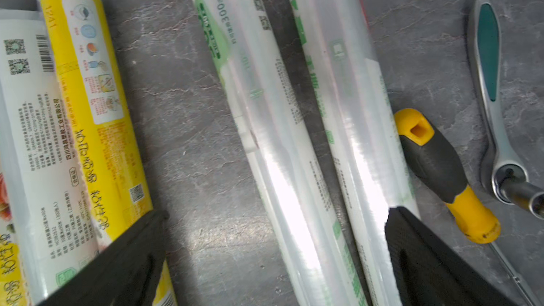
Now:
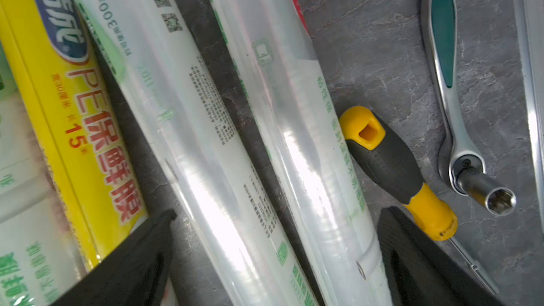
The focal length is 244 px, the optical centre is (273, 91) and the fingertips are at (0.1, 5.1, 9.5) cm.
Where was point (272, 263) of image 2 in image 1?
[329, 234]
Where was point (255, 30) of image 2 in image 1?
[331, 33]
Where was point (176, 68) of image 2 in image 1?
[265, 58]
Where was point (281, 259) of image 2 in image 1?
[335, 233]
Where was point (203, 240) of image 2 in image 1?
[271, 204]
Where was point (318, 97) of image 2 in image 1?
[379, 92]
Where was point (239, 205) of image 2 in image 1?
[305, 177]
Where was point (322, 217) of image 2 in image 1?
[373, 198]
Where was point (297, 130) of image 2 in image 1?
[357, 118]
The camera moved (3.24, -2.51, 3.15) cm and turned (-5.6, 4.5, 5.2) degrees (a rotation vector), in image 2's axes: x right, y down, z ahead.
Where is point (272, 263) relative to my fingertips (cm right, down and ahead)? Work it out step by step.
In image 1: (329, 234)
Lens distortion: small
Without the rotation = (329, 234) rotated by (5.6, -4.5, -5.2) degrees = (318, 197)
Shift in y = 197 - 263 = -66 px
Pixels from centre = 197 - 91 = 106 px
Depth = (focal length * move down - pixels from centre * move ahead) / shift = (244 * (-2.51) - 106 * 3.15) / (-66) = (-612.44 - 333.9) / (-66) = -946.34 / (-66) = 14.3 cm
Right of the camera: about -0.1 cm
Down from the camera: about 9.4 cm
From the fingertips = (right, down, depth) - fingertips = (-0.1, 9.4, 14.3) - (0.1, 5.1, 9.5) = (-0.2, 4.3, 4.8) cm
Would the fingertips close on that exact spot? no
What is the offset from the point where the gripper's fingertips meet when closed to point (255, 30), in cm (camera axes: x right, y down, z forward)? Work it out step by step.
In image 1: (331, 33)
Lens distortion: small
Without the rotation = (331, 33) rotated by (5.6, -4.5, -5.2) degrees = (306, 4)
Shift in x = 306 - 255 = 51 px
Pixels from centre = 306 - 273 = 33 px
Depth = (focal length * move right - pixels from centre * move ahead) / shift = (244 * 3.24 - 33 * 3.15) / 51 = (790.56 - 103.95) / 51 = 686.61 / 51 = 13.5 cm
Right of the camera: about -1.0 cm
Down from the camera: about -3.1 cm
From the fingertips = (right, down, depth) - fingertips = (-1.0, -3.1, 13.5) - (0.1, 5.1, 9.5) = (-1.1, -8.2, 4.0) cm
Would the fingertips close on that exact spot? no
